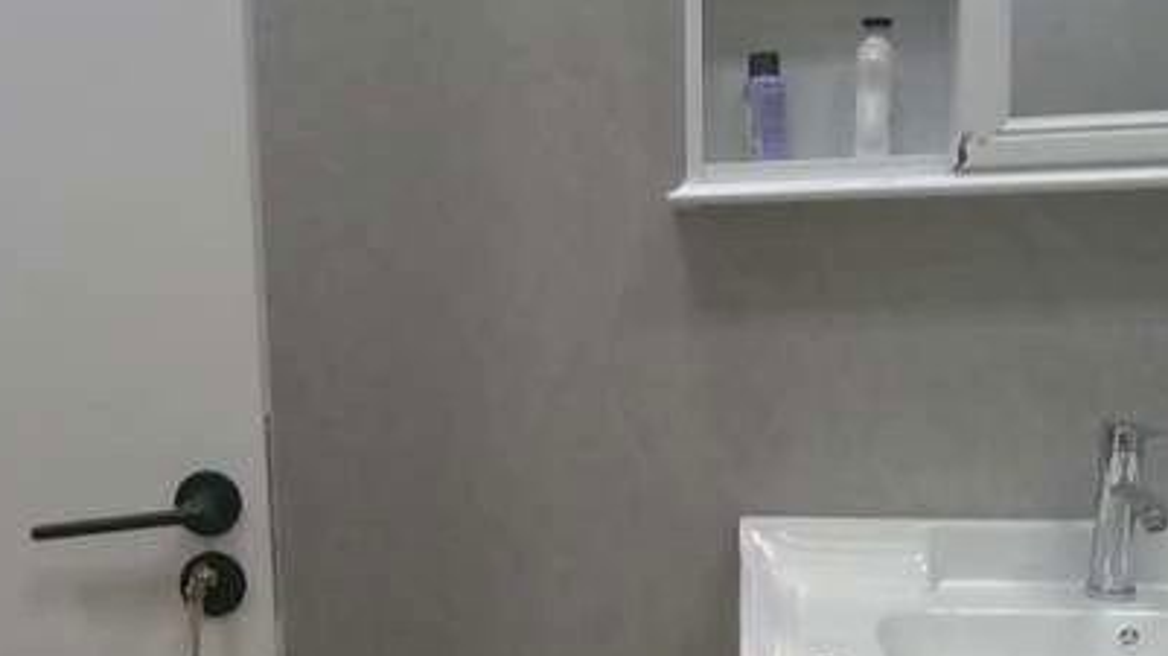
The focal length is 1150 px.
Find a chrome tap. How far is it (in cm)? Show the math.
Position in the image: (1128, 505)
Endpoints: (1124, 600), (1139, 426)
Size in pixels = sqrt((1139 - 1124)^2 + (600 - 426)^2) = 175 px
Physical size ≈ 18.7 cm
Distance = focal length * physical size / size in pixels = 1150 * 18.7 / 175 = 122.9 cm
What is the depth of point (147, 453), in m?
0.867
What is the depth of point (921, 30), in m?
1.232
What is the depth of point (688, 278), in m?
1.309
